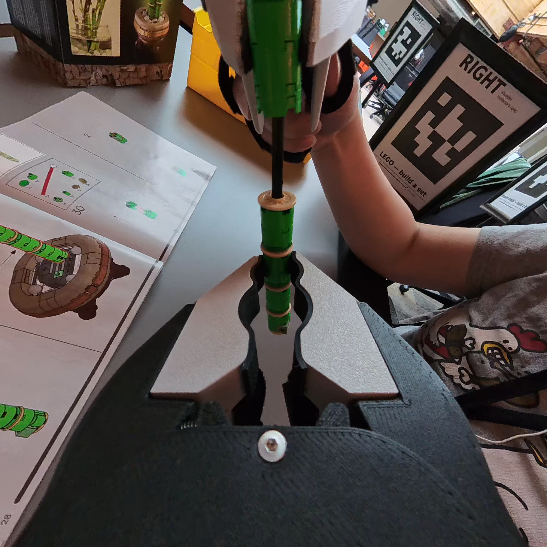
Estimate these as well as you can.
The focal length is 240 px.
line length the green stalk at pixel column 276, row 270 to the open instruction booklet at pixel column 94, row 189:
22.6 centimeters
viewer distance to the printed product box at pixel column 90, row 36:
28.5 centimeters
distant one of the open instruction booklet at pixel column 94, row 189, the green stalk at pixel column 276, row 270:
the open instruction booklet
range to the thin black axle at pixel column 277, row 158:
9.6 centimeters
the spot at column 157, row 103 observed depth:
37.6 centimeters
